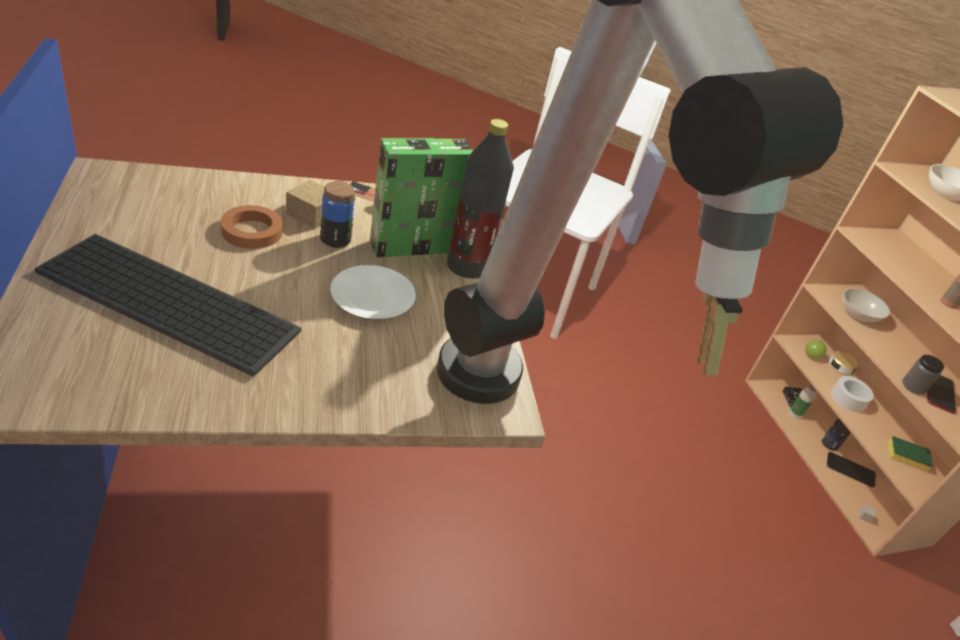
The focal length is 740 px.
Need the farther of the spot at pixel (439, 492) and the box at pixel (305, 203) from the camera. The spot at pixel (439, 492).
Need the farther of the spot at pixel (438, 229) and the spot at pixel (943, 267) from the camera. The spot at pixel (943, 267).
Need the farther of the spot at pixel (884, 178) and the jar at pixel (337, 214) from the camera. The spot at pixel (884, 178).
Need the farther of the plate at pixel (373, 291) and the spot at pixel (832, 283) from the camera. The spot at pixel (832, 283).
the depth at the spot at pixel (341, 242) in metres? Approximately 1.44 metres.
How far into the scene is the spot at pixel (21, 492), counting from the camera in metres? Approximately 1.31 metres.
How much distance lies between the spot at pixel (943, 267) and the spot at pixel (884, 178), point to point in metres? Approximately 0.32 metres.
